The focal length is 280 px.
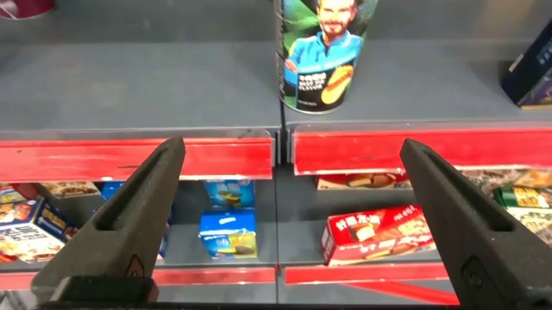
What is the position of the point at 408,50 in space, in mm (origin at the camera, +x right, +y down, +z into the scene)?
(151, -118, 317)

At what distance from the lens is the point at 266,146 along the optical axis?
24.8 centimetres

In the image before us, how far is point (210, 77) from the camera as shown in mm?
293

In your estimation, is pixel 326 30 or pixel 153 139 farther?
pixel 153 139

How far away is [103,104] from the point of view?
0.269 meters

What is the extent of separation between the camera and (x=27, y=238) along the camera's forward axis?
49.1cm

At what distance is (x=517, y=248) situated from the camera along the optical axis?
73 millimetres

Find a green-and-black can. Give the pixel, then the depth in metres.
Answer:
(326, 52), 0.210 metres

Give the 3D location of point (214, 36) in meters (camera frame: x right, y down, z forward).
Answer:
(-0.074, -0.144, 0.343)

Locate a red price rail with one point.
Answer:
(216, 158)

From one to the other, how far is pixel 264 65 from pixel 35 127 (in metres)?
0.222

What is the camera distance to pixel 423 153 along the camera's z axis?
4.38 inches

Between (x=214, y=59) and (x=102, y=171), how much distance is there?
0.162 m

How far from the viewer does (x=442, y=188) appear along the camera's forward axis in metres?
0.096

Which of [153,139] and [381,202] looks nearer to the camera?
[153,139]

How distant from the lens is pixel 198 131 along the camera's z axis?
0.814ft

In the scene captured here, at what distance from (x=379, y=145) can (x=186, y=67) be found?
215 mm

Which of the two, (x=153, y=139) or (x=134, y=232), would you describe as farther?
(x=153, y=139)

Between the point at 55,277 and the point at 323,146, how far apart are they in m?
0.213
